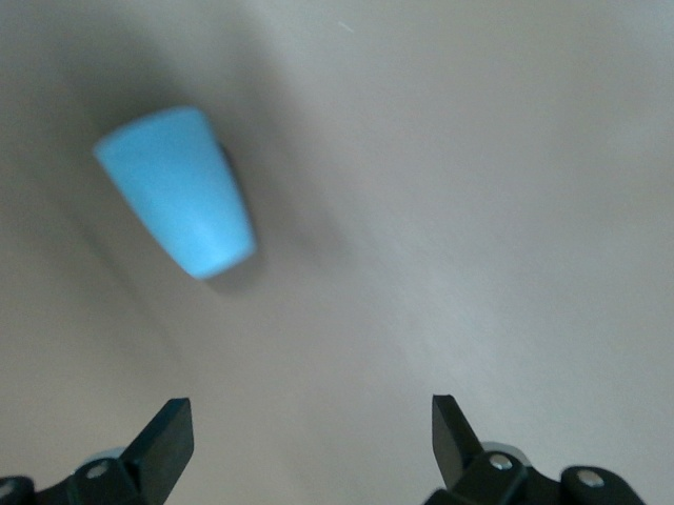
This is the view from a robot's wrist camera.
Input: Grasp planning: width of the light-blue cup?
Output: 6.9 cm.
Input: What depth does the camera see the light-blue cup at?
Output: 25.8 cm.
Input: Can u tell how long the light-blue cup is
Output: 11.3 cm.
